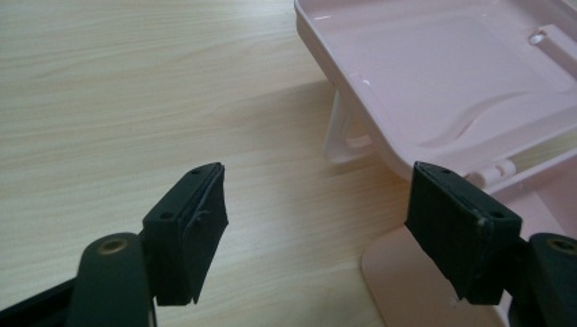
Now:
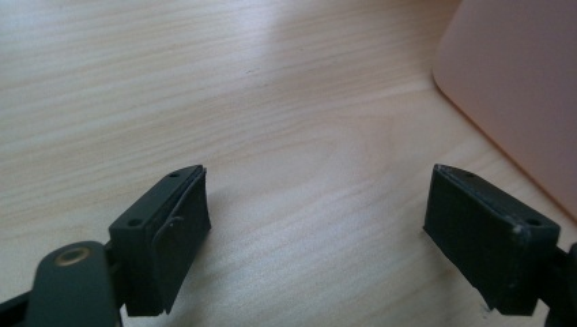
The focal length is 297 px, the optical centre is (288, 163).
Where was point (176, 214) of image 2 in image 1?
on the gripper
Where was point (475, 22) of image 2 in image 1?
[379, 262]
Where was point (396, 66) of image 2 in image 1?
[342, 246]
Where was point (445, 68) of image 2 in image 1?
[366, 265]
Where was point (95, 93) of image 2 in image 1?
hidden
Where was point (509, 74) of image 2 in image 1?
[389, 294]
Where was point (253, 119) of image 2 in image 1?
[251, 282]
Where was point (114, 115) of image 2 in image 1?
hidden
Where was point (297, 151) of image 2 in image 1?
[273, 307]
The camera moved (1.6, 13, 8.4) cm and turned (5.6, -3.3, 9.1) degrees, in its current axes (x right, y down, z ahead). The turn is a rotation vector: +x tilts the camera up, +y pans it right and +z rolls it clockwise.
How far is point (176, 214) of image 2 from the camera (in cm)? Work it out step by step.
Same point in image 1: it moves with the camera, so can't triangulate
Depth by eye ≈ 6.9 cm
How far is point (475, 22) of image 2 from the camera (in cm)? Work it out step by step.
Same point in image 1: (379, 262)
Lens distortion: small
Corrected for the turn = (379, 262) rotated by (-5.6, 3.3, -9.1) degrees = (420, 280)
Shift in y = 280 - 22 = 258 px
Pixels from centre = 280 - 163 = 117 px
Depth = (focal length * move down - pixels from centre * move ahead) / shift = (297 * 13 - 117 * 8.4) / 258 = (3861 - 982.8) / 258 = 2878.2 / 258 = 11.2 cm
